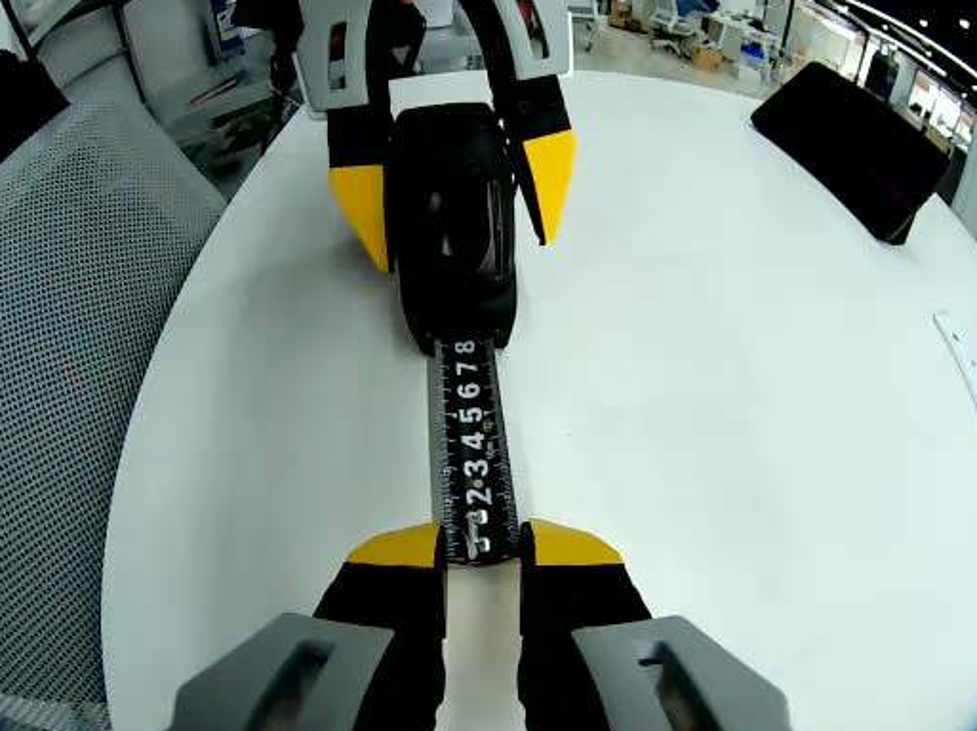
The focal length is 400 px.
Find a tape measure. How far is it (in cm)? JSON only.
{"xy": [477, 507], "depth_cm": 11.7}
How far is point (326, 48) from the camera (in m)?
0.11
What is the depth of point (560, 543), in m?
0.09
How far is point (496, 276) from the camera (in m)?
0.14
